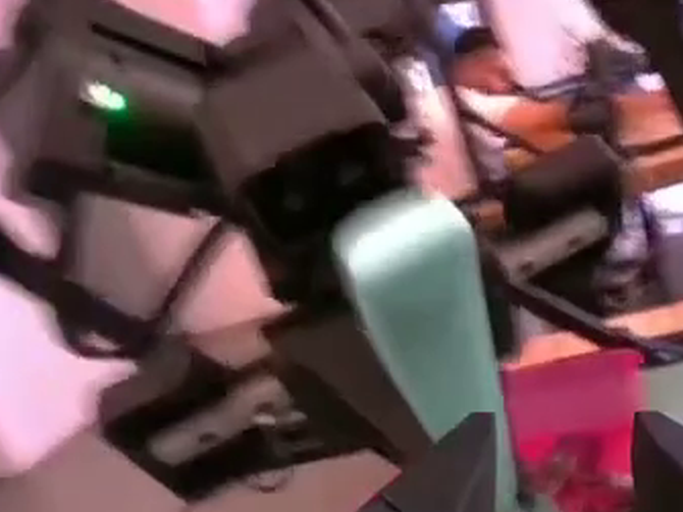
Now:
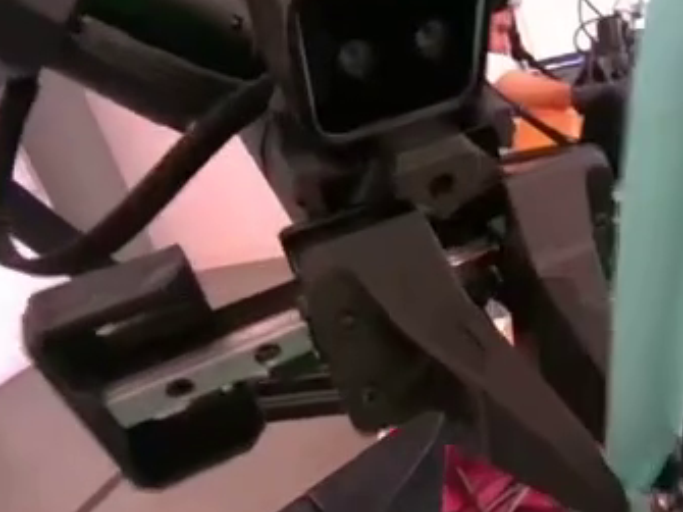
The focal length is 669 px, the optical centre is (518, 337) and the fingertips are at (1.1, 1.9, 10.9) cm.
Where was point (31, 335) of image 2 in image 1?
[106, 418]
